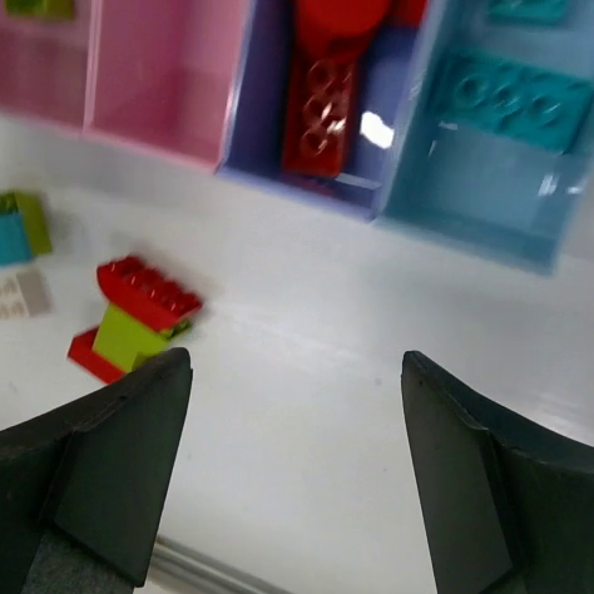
To tow the red lego seen at (130, 285) further from the centre of the photo, which side of it should the rope be tied to, right or left?
A) left B) right

A

If this photo were printed as a transparency, would the end pink bin seen at (135, 74) appear on the right or left when viewed face-down?
A) left B) right

B

